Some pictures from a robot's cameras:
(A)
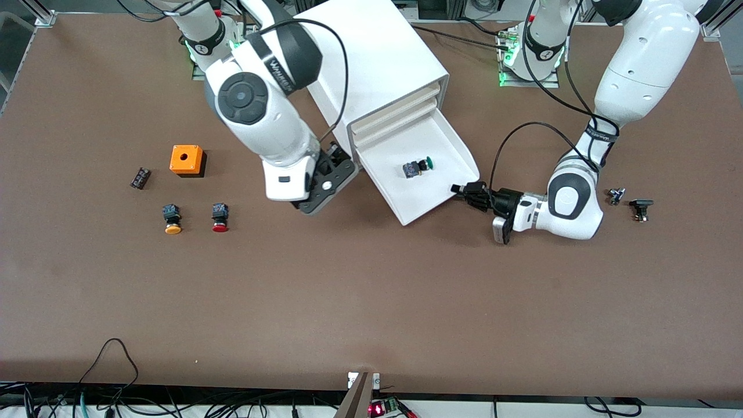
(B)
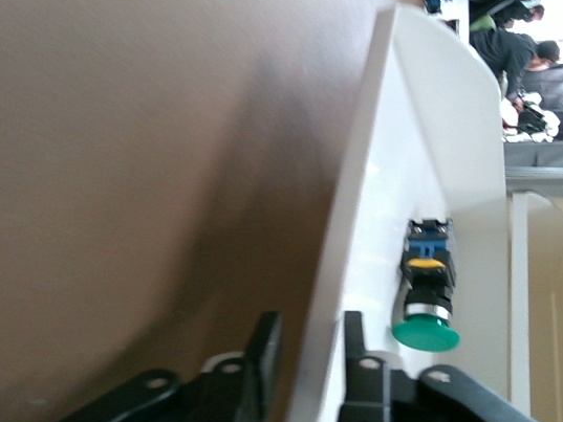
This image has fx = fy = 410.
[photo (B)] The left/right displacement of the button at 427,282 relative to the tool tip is 0.07 m right.
